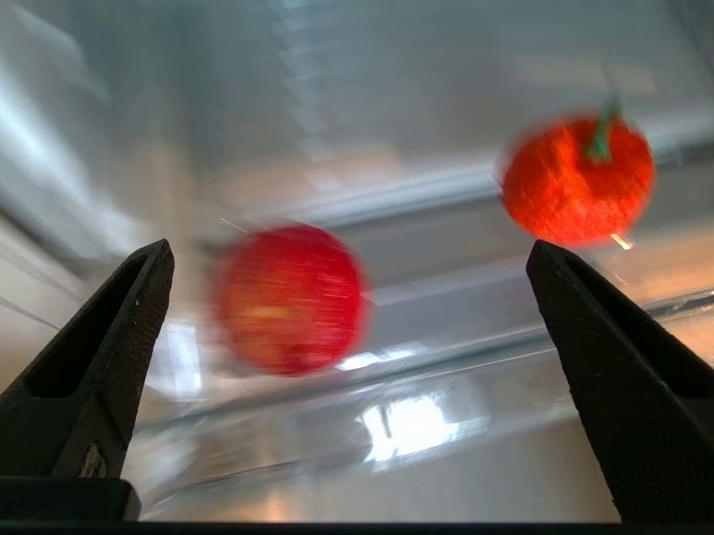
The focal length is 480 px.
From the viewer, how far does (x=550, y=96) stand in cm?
34.4

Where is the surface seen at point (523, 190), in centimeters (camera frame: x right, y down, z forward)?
(9.4, -4.4, 28.2)

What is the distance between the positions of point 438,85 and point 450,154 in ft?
0.158

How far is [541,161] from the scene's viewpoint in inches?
10.74

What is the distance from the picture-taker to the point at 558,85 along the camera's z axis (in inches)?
13.62

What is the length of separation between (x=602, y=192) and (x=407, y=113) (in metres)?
0.131

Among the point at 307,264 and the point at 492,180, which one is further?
the point at 492,180

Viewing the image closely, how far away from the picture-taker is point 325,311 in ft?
0.688

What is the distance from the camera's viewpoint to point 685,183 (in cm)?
39.0

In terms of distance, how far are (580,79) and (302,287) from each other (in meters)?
0.268

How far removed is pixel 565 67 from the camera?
1.141 ft

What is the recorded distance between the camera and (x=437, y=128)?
330mm

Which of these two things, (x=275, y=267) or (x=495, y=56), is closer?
(x=275, y=267)

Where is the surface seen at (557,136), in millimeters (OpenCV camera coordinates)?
(108, -71, 270)

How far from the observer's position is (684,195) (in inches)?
15.23

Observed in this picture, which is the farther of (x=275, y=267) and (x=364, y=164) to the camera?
(x=364, y=164)

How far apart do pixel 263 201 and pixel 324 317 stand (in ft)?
0.411

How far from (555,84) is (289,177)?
0.650 feet

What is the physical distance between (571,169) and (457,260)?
0.107 metres

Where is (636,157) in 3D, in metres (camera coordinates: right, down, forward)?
(0.149, -0.059, 0.270)

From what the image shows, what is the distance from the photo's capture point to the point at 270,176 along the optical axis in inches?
12.13
